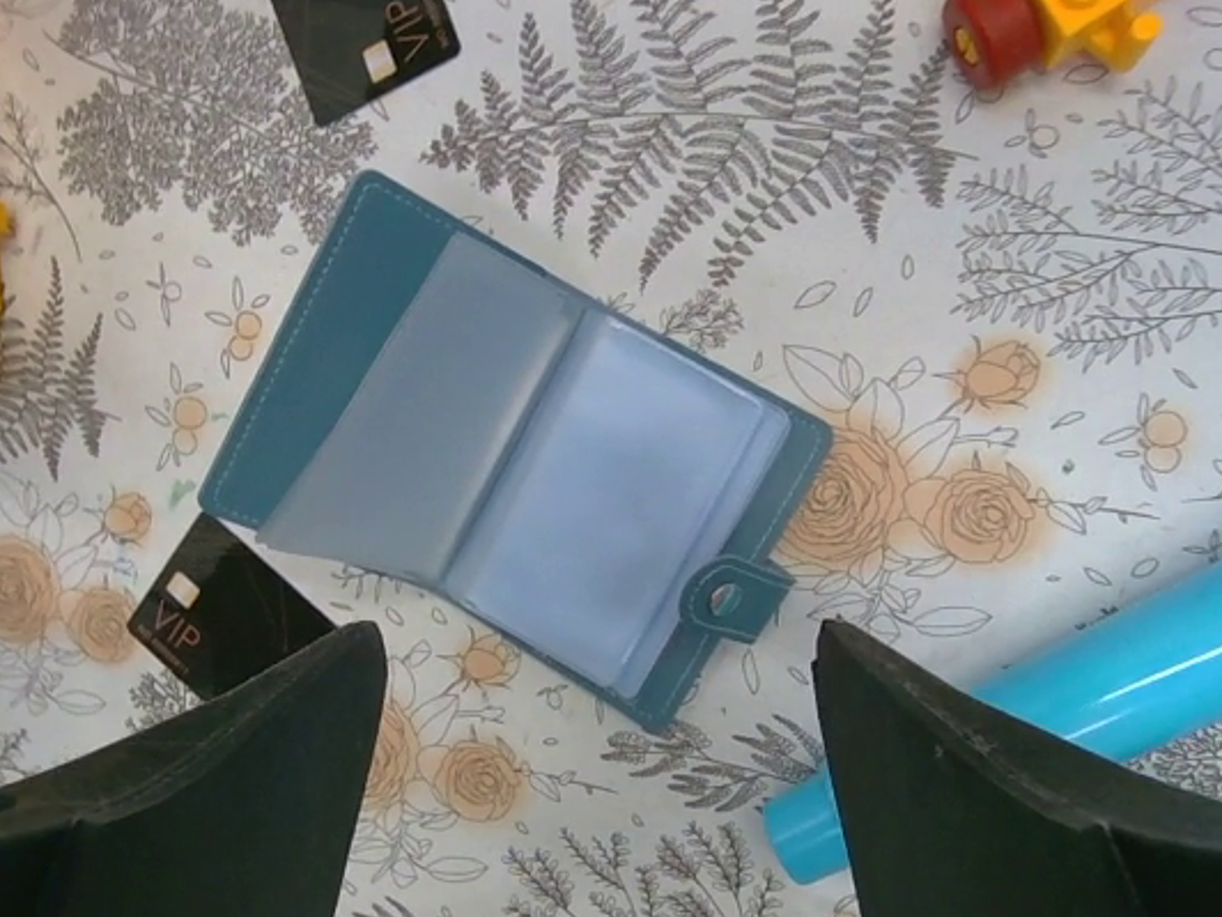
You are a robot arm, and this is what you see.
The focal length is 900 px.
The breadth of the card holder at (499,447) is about 98 mm.
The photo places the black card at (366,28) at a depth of 285 mm.
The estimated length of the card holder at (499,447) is 147 mm.
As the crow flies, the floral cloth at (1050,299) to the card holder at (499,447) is 161 mm.
